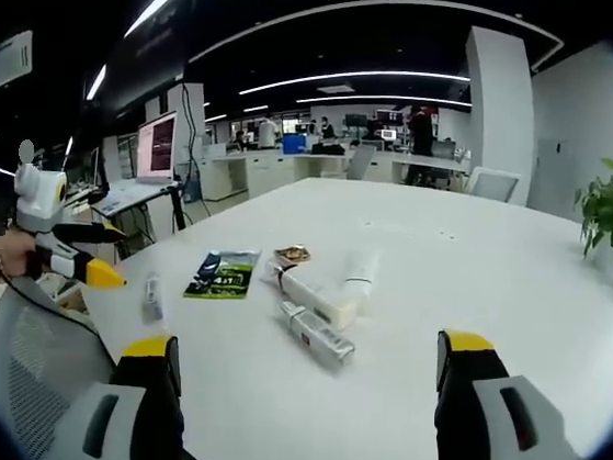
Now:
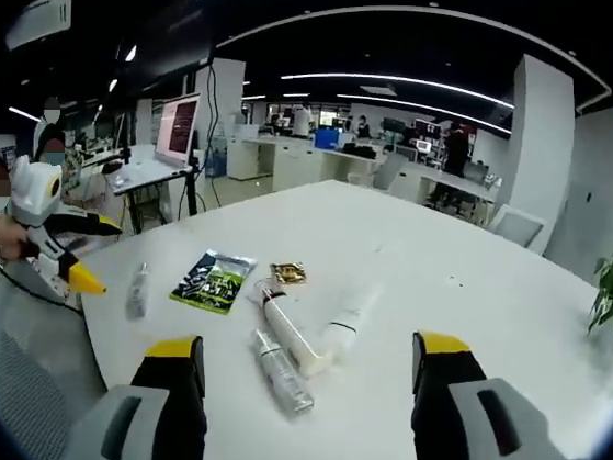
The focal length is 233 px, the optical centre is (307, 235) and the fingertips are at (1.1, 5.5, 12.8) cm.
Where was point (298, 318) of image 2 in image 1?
[315, 281]
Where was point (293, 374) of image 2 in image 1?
[327, 327]
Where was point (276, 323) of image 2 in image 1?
[296, 290]
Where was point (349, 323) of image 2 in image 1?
[363, 277]
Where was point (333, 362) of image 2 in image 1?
[358, 314]
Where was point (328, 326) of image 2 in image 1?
[345, 282]
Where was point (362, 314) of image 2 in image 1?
[369, 273]
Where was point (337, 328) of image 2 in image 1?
[354, 282]
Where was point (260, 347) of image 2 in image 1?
[285, 314]
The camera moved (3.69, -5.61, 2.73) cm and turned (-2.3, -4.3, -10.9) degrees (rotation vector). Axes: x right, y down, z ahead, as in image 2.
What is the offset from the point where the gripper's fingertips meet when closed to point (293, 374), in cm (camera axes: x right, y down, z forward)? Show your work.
Match in image 1: (327, 327)
Lens distortion: too large to triangulate
Depth by eye ≈ 22.5 cm
Right of the camera ≈ -1.5 cm
Down from the camera ≈ 15.5 cm
Offset = (right, down, depth) - fingertips = (-1.5, 15.5, 22.5) - (1.1, 5.5, 12.8) = (-2.6, 10.0, 9.7) cm
Is that point where the fingertips would close? no
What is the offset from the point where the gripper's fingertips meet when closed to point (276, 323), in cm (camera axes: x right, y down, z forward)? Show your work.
Match in image 1: (296, 290)
Lens distortion: too large to triangulate
Depth by eye ≈ 29.4 cm
Right of the camera ≈ -4.1 cm
Down from the camera ≈ 11.7 cm
Offset = (right, down, depth) - fingertips = (-4.1, 11.7, 29.4) - (1.1, 5.5, 12.8) = (-5.2, 6.2, 16.6) cm
Is that point where the fingertips would close? no
